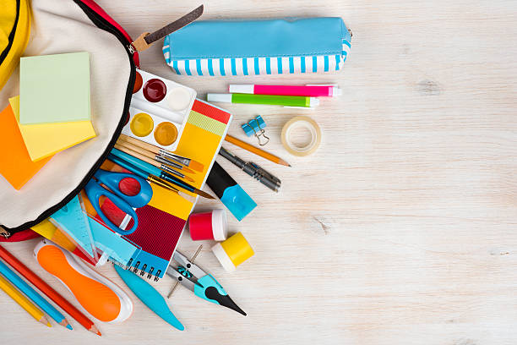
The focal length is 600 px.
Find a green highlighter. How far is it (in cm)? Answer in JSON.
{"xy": [265, 100], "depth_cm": 66.7}
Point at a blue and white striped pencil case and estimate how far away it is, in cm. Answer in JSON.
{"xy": [259, 46], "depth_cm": 64.7}
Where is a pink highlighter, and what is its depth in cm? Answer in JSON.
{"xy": [287, 90], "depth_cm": 66.9}
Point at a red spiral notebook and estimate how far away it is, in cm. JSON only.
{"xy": [166, 201], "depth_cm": 66.1}
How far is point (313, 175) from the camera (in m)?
0.68
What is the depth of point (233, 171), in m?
0.68
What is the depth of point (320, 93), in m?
0.67
